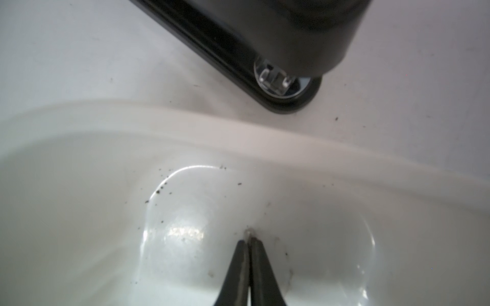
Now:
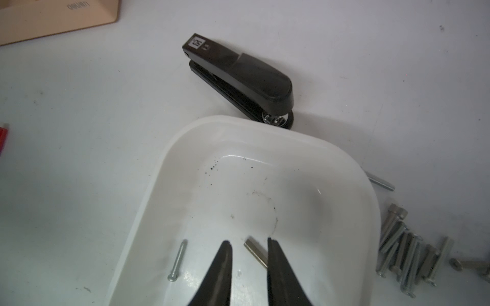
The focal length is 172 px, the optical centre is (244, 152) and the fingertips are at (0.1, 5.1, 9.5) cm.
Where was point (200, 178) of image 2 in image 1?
[136, 214]
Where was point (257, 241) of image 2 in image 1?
out of view
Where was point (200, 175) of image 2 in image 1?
[136, 209]
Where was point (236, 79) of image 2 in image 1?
out of view
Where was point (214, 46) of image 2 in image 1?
out of view
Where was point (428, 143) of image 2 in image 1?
out of view
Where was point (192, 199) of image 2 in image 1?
[126, 257]
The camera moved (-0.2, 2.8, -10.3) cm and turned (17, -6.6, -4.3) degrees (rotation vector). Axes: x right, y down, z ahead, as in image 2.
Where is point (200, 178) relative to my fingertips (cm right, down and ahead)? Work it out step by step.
In image 1: (136, 214)
Lens distortion: small
Corrected for the turn = (136, 214) rotated by (-17, 6.6, 4.3) degrees = (141, 264)
Parallax in y = 264 - 178 = 86 px
Pixels from centre = 264 - 152 = 112 px
Depth = (focal length × move down - pixels from centre × move ahead) / parallax = (172 × 2.8 - 112 × (-10.3)) / 86 = (481.6 - (-1153.6)) / 86 = 1635.2 / 86 = 19.0 cm
Right of the camera ≈ -4.9 cm
Down from the camera ≈ 2.7 cm
Offset = (right, down, depth) - fingertips = (-4.9, 2.7, 19.0) - (0.1, 5.1, 9.5) = (-5.0, -2.4, 9.5) cm
If I closed now, would that point be between the fingertips? no
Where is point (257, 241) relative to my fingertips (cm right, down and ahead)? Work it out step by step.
In image 1: out of view, so can't triangulate
Depth ≈ 17.2 cm
Right of the camera ≈ 1.2 cm
Down from the camera ≈ 8.3 cm
Offset = (right, down, depth) - fingertips = (1.2, 8.3, 17.2) - (0.1, 5.1, 9.5) = (1.1, 3.2, 7.7) cm
If I closed now, would that point be between the fingertips? no
